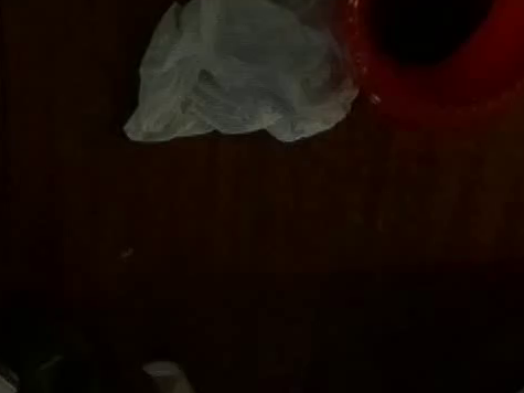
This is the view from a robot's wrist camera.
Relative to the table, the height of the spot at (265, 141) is 0.0 centimetres.
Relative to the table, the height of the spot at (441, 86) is 2.4 centimetres.
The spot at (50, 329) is 1.8 centimetres above the table.
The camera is 59.0 centimetres above the table.
